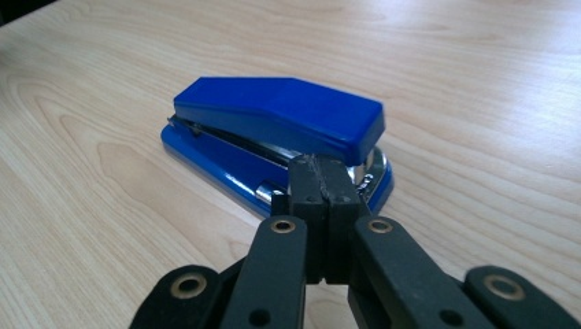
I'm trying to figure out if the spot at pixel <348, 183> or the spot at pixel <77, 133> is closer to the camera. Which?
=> the spot at pixel <348, 183>
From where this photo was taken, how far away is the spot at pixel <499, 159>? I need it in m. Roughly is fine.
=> approximately 0.15 metres
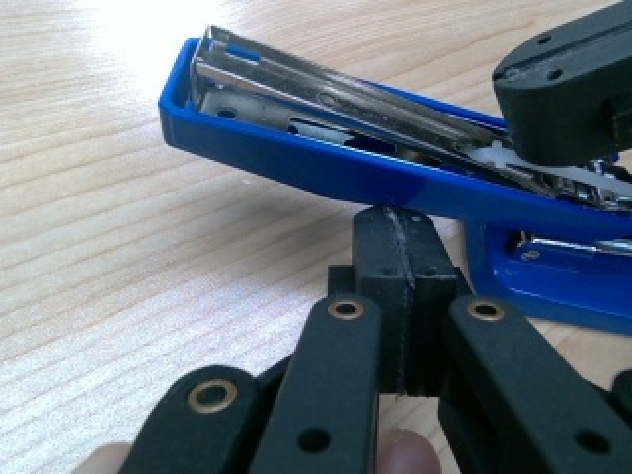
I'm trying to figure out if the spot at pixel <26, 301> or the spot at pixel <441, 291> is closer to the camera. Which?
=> the spot at pixel <441, 291>
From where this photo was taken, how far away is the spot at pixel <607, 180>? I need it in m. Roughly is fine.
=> approximately 0.10 metres
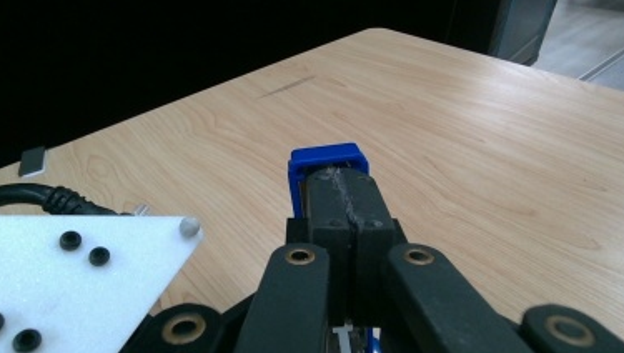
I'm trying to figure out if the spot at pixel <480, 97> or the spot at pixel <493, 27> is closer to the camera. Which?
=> the spot at pixel <480, 97>
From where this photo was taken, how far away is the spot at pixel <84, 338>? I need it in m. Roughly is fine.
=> approximately 0.07 metres
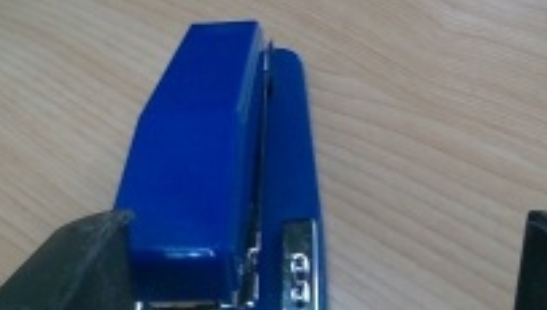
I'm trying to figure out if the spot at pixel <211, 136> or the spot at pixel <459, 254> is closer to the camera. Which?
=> the spot at pixel <211, 136>
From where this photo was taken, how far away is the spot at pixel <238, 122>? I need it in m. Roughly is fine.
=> approximately 0.13 metres
